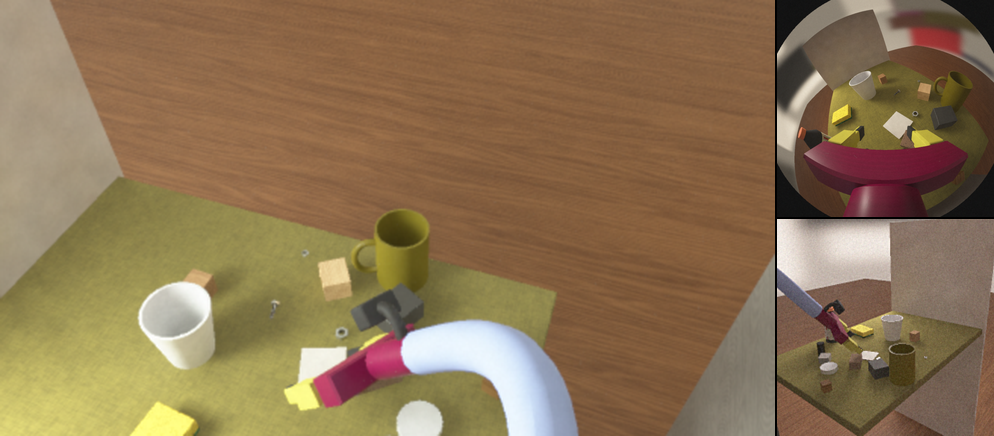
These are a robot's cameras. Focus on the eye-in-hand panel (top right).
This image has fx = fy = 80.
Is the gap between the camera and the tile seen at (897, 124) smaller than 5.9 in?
nope
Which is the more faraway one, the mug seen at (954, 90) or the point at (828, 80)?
the point at (828, 80)
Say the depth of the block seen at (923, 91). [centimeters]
about 20.7 cm
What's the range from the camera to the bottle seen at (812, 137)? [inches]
about 4.5 in
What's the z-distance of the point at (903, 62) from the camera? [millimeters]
about 2102 mm
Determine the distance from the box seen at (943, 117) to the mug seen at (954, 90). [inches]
about 2.9 in
